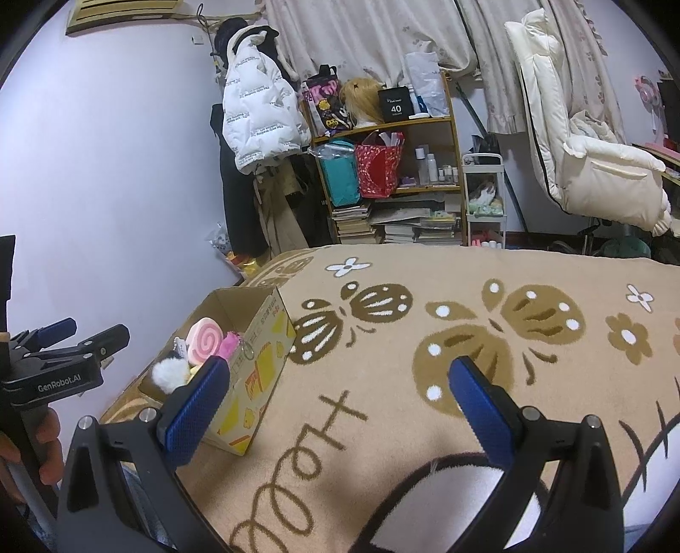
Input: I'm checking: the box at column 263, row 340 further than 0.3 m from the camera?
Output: yes
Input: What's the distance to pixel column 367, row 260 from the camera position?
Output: 0.646 m
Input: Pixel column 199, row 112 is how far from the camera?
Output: 1.139 m
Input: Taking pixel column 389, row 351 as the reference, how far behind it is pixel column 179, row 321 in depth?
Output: 0.821 m
